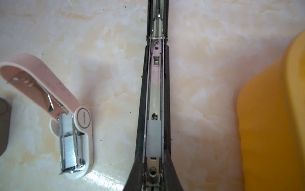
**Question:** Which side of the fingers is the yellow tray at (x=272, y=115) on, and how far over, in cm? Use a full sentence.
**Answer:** To line the gripper up with the yellow tray at (x=272, y=115), it needs to move 7.8 cm to the right.

